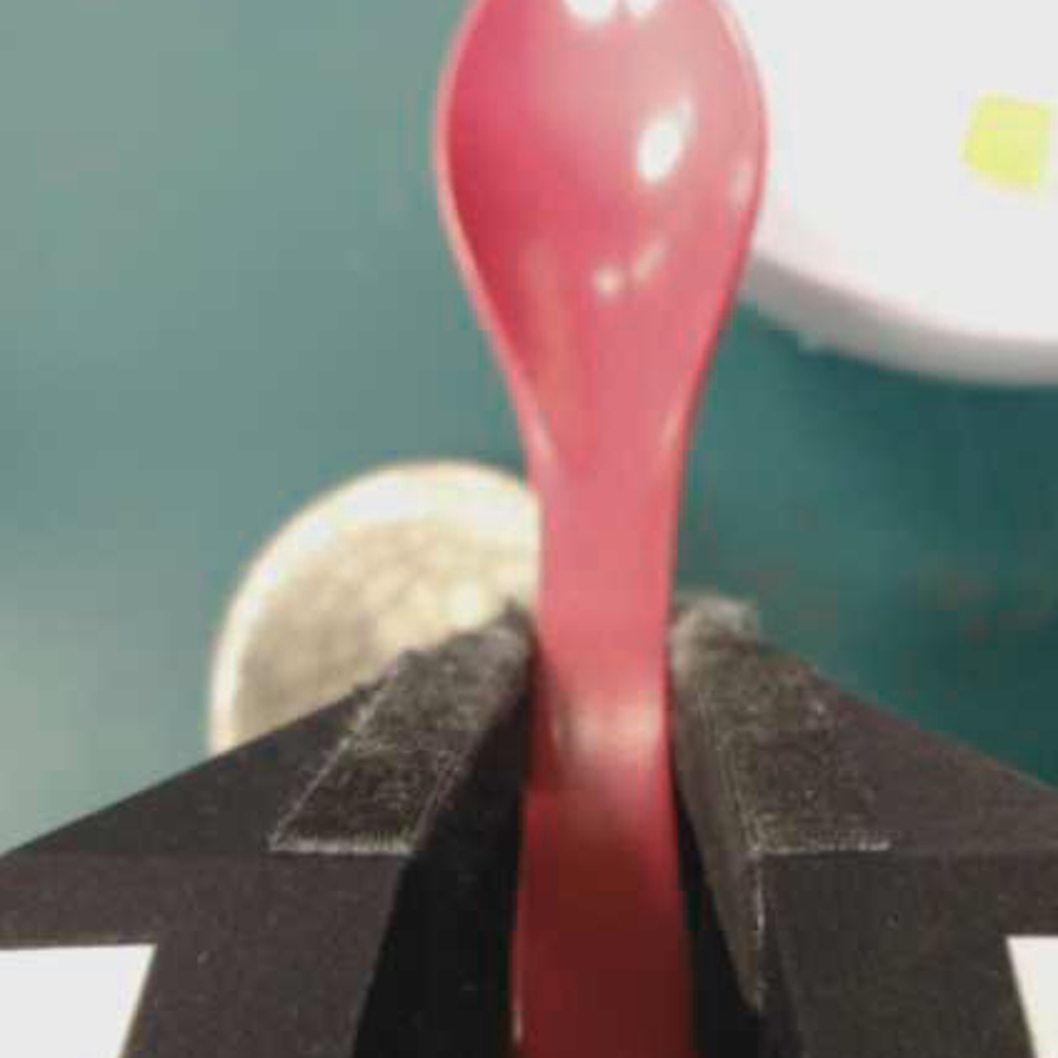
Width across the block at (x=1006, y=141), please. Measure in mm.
Around 14 mm
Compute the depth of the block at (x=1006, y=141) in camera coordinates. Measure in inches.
Around 10.8 in
